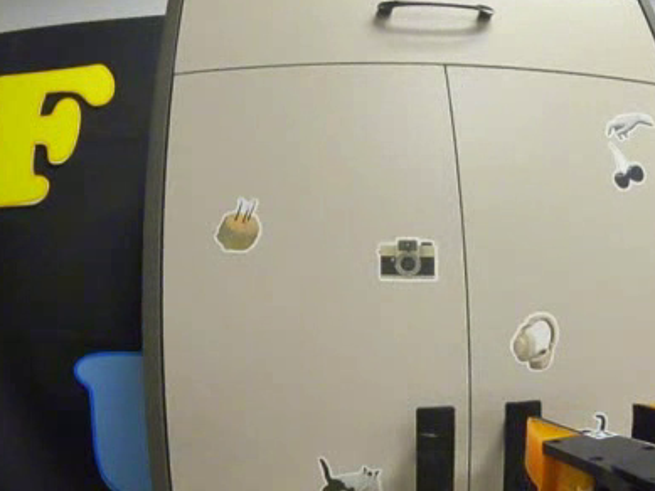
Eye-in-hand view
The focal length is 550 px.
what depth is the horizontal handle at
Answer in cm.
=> roughly 51.5 centimeters
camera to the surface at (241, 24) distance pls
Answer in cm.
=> roughly 51.5 centimeters
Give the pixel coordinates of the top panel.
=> (327, 29)
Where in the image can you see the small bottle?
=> not in this picture
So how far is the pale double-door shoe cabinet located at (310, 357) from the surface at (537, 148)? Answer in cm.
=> roughly 30.9 centimeters
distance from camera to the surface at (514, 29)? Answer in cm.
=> roughly 51.1 centimeters
